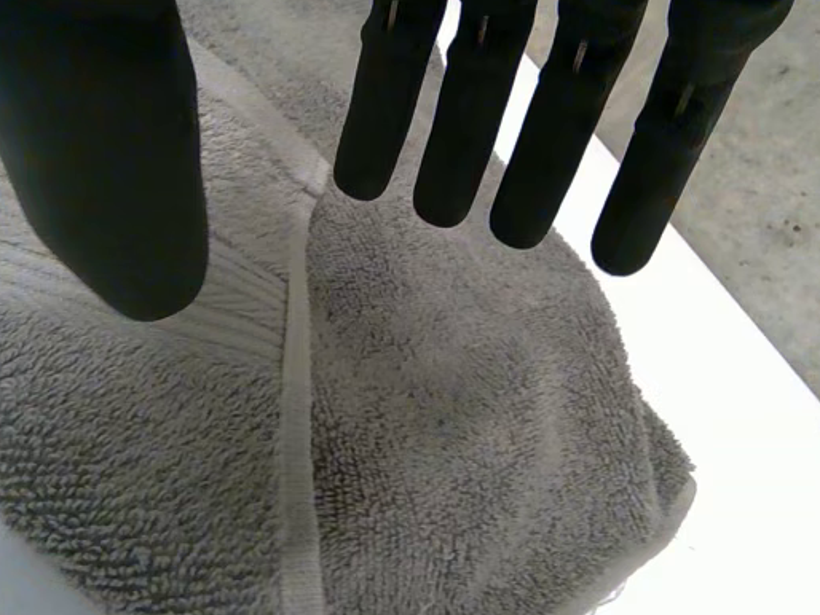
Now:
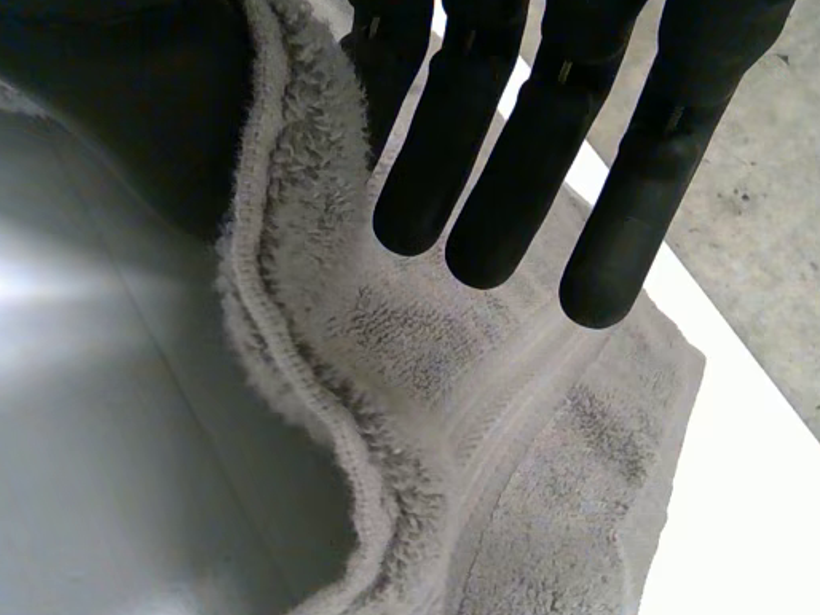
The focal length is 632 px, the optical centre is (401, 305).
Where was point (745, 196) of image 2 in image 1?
[797, 227]
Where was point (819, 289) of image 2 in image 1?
out of view
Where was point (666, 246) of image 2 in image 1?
[715, 279]
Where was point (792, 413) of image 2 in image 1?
out of view
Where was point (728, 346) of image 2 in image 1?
[784, 383]
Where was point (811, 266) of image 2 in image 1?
out of view
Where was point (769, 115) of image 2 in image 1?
[819, 144]
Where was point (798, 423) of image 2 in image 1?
out of view
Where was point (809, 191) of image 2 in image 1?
out of view
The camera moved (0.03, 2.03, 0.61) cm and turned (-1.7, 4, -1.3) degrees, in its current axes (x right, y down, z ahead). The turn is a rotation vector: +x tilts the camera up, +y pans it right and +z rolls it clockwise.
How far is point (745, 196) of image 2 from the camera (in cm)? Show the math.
Match in image 1: (797, 227)
Lens distortion: small
With the camera's turn undone = (797, 227) rotated by (1.7, -4, 1.3) degrees = (741, 220)
Shift in y = 220 - 196 = 24 px
Pixels from centre = 220 - 305 = -85 px
Depth = (focal length · move down - pixels from centre · move ahead) / shift = (632 · 2.03 - (-85) · 0.61) / 24 = (1282.96 - (-51.85)) / 24 = 1334.81 / 24 = 55.6 cm
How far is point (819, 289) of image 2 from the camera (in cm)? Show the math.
Match in image 1: out of view, so can't triangulate
Estimated depth ≈ 53.6 cm
